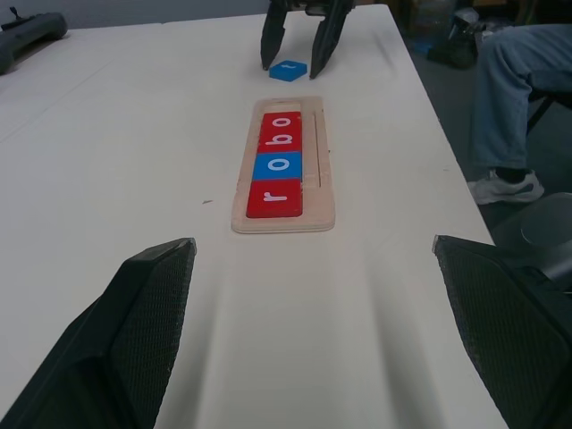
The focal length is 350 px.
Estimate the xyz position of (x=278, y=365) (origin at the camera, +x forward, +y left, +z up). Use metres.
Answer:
(0.150, 0.003, -0.064)

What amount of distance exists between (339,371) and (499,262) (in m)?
0.092

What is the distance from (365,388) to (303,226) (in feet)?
0.311

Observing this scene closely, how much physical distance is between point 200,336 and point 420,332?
99 millimetres

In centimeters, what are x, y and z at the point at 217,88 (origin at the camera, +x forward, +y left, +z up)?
(37.7, 7.3, 13.7)

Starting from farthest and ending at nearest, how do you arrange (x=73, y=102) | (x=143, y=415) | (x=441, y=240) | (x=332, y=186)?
1. (x=73, y=102)
2. (x=332, y=186)
3. (x=441, y=240)
4. (x=143, y=415)

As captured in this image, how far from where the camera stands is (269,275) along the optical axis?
0.185 meters

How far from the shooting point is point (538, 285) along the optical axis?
0.225ft

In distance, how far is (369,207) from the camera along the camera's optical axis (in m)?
0.219

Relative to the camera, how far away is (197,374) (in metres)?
0.149

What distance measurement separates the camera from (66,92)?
40.9 cm

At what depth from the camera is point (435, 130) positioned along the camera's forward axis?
0.923 ft

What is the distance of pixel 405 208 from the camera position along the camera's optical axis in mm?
216

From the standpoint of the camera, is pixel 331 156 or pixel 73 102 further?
pixel 73 102

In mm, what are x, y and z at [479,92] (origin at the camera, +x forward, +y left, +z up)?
(956, -529, 338)

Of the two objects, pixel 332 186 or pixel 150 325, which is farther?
pixel 332 186

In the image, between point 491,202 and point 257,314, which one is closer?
point 257,314

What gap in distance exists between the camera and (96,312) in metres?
0.066

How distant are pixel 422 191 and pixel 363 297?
0.305ft

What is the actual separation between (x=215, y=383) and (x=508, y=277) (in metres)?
0.120

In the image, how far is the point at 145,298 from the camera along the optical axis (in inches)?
2.78

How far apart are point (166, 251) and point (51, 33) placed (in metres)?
0.684

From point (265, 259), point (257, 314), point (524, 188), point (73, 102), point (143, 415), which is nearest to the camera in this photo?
point (143, 415)
